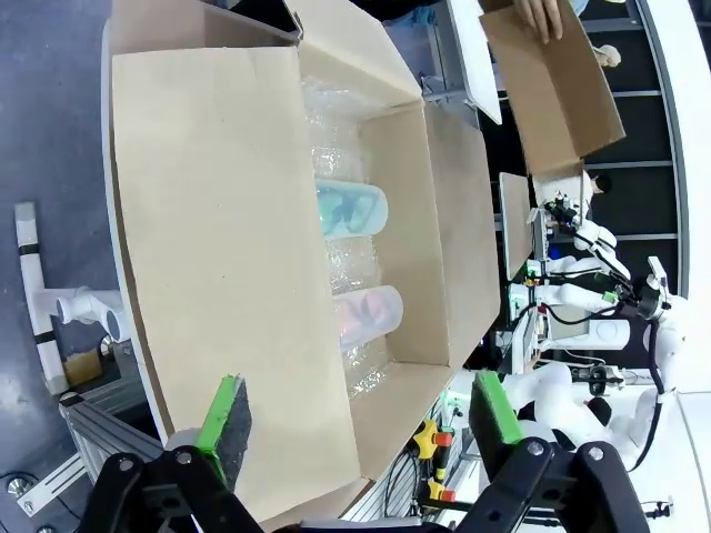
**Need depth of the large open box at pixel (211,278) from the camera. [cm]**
23 centimeters

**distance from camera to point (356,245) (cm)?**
51 centimeters

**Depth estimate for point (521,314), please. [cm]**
228 centimeters

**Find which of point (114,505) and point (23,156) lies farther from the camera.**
Point (23,156)

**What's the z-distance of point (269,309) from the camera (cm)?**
25 centimeters

